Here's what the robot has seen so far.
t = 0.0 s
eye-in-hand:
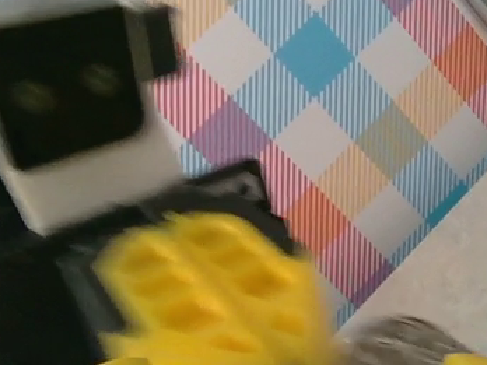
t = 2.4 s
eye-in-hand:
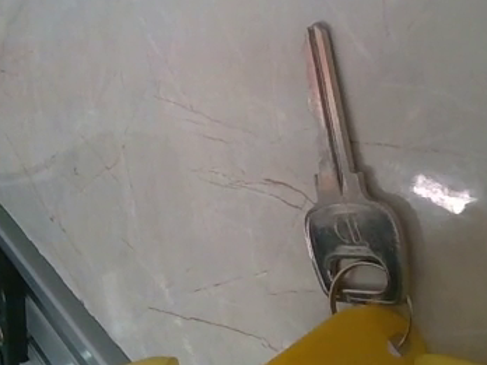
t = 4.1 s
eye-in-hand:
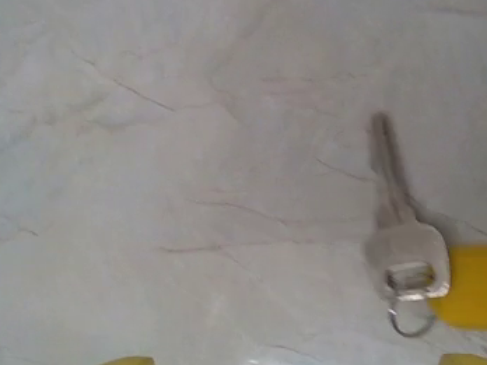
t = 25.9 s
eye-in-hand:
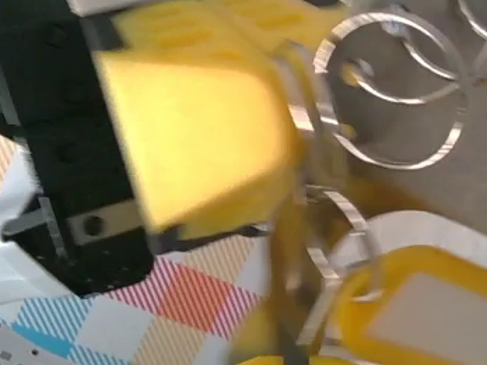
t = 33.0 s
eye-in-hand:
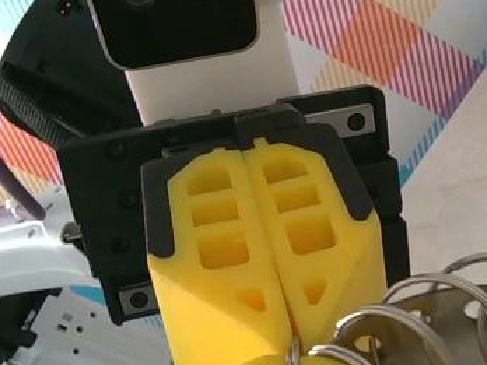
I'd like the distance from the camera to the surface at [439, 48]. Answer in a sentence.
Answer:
In camera coordinates, the surface at [439, 48] has a depth of 697 mm.
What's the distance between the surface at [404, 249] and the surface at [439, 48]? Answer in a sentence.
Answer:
The surface at [439, 48] lies at a distance from the surface at [404, 249] of about 594 mm.
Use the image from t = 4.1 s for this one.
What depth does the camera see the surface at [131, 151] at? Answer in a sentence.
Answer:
The distance between the lens and the surface at [131, 151] is 205 mm.
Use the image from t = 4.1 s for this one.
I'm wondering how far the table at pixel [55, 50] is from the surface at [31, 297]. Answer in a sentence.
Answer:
The estimated distance from the table at pixel [55, 50] to the surface at [31, 297] is 103 mm.
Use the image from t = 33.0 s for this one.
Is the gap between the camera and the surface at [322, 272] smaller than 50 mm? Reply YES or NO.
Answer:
NO.
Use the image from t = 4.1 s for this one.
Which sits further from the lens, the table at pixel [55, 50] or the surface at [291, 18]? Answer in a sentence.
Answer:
Of the pair the surface at [291, 18] and the table at pixel [55, 50], the one farther out is the table at pixel [55, 50].
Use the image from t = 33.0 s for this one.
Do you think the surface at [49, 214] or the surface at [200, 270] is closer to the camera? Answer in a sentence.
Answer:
Between the surface at [200, 270] and the surface at [49, 214], the nearer to the camera turns out to be the surface at [200, 270].
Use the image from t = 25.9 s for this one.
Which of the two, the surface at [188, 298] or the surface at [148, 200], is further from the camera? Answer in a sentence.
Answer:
Of the surface at [188, 298] and the surface at [148, 200], the one with the larger depth is the surface at [188, 298].
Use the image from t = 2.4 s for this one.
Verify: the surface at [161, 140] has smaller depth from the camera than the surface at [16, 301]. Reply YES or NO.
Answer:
YES.
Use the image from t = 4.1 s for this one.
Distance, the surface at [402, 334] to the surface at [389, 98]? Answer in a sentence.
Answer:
Going straight from the surface at [402, 334] to the surface at [389, 98] covers 67 mm.
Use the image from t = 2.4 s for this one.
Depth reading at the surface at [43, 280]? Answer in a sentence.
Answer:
The distance between the camera and the surface at [43, 280] comes out to 242 mm.
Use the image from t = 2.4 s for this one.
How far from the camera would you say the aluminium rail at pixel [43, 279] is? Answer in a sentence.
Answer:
The distance between the lens and the aluminium rail at pixel [43, 279] is 242 mm.
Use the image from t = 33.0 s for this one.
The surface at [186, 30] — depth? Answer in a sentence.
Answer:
The surface at [186, 30] lies at roughly 152 mm from the camera.
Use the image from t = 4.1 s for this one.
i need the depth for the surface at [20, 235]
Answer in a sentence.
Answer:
The surface at [20, 235] is at a depth of 240 mm.
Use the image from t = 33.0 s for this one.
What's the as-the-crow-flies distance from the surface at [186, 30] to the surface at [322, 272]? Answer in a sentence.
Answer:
The estimated distance from the surface at [322, 272] to the surface at [186, 30] is 81 mm.
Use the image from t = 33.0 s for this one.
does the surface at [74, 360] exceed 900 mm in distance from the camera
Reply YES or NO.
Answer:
NO.
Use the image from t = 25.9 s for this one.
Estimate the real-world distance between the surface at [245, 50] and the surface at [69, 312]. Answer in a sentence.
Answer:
The distance separating the surface at [245, 50] and the surface at [69, 312] is roughly 782 mm.
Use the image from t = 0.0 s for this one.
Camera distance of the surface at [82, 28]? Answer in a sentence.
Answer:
The surface at [82, 28] is at a depth of 143 mm.
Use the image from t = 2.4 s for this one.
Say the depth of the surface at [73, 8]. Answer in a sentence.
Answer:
The surface at [73, 8] appears at a camera distance of 176 mm.
